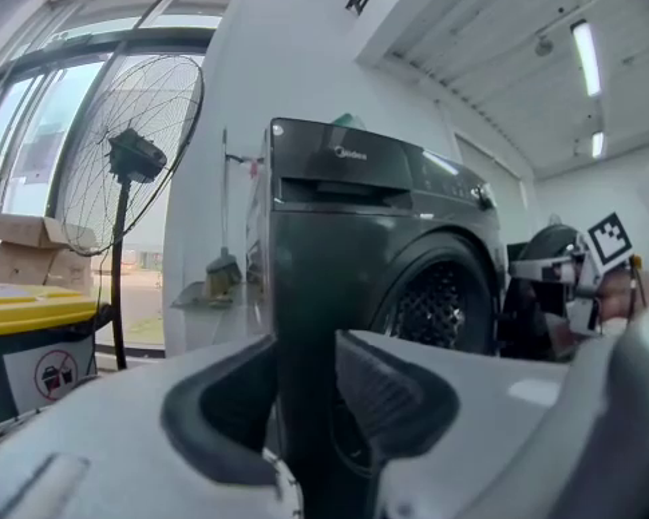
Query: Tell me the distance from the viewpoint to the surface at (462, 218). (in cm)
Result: 33.5 cm
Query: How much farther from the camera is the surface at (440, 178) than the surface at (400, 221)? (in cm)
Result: 5.3 cm
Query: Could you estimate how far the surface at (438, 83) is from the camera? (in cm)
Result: 170.7 cm
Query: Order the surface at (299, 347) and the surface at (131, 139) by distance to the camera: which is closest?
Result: The surface at (299, 347)
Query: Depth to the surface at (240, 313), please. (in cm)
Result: 68.6 cm
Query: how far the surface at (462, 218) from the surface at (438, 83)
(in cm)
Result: 263.5 cm
